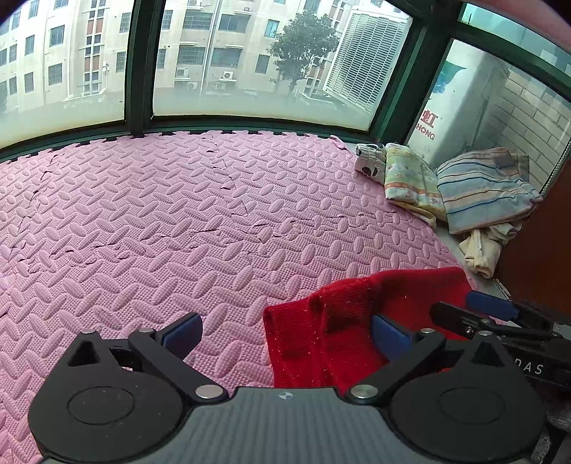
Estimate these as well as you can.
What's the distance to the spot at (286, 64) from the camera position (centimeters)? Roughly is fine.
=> 46 centimeters.
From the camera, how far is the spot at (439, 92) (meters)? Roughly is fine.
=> 0.68 meters.
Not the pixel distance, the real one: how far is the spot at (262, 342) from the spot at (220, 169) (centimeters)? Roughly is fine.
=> 27 centimeters.
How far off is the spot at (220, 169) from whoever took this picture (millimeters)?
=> 374 millimeters.
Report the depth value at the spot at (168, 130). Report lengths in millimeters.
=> 429 millimeters.
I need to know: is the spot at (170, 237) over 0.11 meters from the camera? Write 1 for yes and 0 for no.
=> 1
